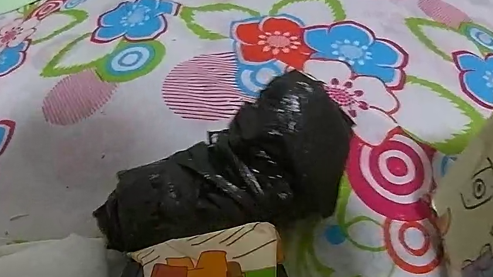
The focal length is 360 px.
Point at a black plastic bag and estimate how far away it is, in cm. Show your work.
Location: (273, 167)
Edges: (132, 250), (348, 119)
Apparent size = sqrt((348 - 132)^2 + (250 - 119)^2) = 253 px
Actual size: about 9.9 cm
Depth = focal length * actual size / apparent size = 360 * 9.9 / 253 = 14.1 cm
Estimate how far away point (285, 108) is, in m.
0.126
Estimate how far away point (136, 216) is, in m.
0.134
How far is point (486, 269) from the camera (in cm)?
8.6
